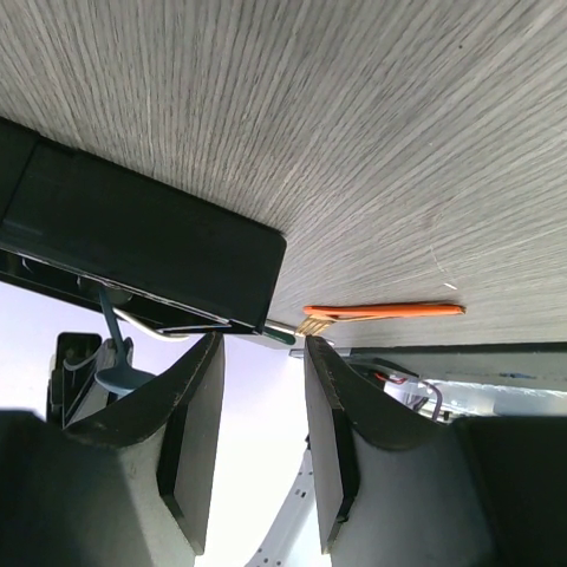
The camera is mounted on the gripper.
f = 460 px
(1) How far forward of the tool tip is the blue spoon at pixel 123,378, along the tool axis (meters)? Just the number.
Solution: 0.070
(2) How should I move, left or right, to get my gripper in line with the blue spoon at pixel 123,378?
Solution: left
